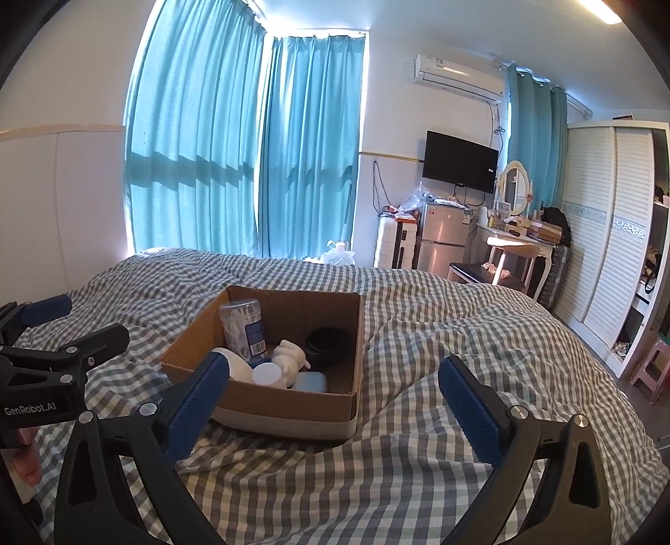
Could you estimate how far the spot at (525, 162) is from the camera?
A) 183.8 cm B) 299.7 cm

A)

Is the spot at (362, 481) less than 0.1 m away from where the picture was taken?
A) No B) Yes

A)

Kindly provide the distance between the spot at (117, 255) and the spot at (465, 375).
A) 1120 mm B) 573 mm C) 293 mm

A)

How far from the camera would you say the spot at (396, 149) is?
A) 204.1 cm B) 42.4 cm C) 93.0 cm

A)

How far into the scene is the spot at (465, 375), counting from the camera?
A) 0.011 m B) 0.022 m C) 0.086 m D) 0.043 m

C)

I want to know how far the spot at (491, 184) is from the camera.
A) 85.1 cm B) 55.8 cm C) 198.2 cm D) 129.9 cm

C)

